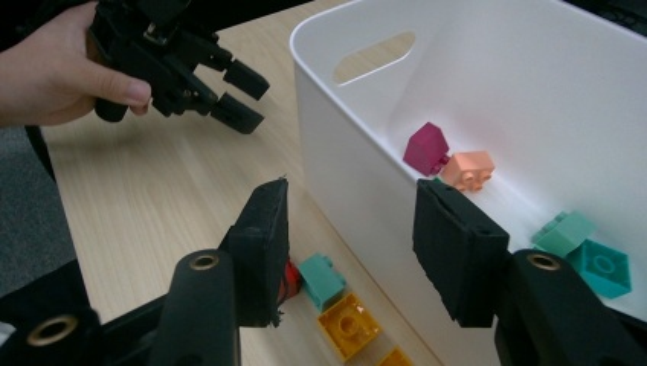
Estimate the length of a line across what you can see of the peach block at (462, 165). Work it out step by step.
Real span ≈ 3.7 cm
Edge pixels: (448, 158), (488, 178)
Apparent span = √((488 - 448)² + (178 - 158)²) = 45 px
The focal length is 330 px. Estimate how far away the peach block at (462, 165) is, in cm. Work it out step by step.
Distance = focal length × real span / apparent span = 330 × 3.7 / 45 = 27.1 cm
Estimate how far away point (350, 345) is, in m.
0.218
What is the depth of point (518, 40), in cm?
24.7
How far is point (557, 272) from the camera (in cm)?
6.4
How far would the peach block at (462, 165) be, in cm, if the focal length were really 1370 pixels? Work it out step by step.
Distance = focal length × real span / apparent span = 1370 × 3.7 / 45 = 112.6 cm
